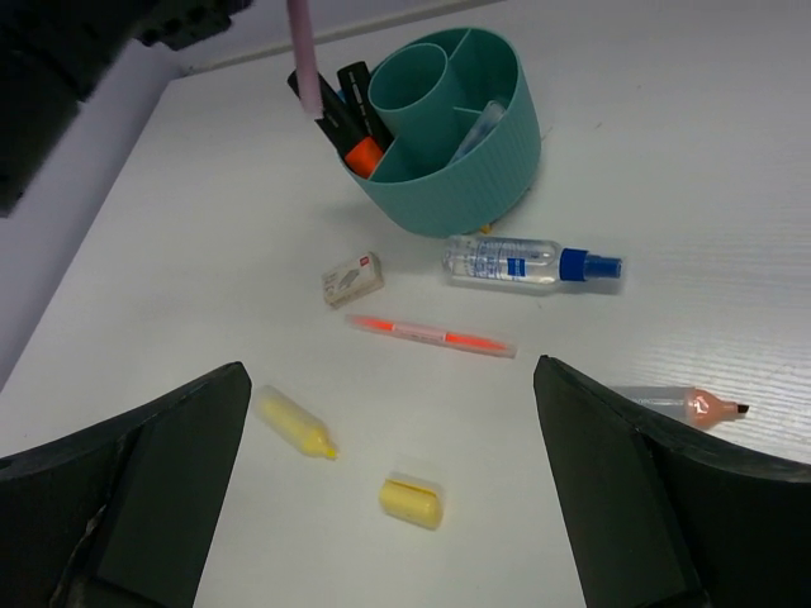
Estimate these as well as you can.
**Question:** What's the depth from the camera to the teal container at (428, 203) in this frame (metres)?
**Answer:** Around 0.36 metres.

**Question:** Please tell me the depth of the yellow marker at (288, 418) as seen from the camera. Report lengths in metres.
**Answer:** Around 0.40 metres.

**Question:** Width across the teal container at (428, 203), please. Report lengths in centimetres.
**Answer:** Around 12 centimetres.

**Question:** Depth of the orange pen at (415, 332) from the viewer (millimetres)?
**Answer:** Around 396 millimetres.

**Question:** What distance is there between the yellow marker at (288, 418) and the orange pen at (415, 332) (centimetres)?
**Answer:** Around 12 centimetres.

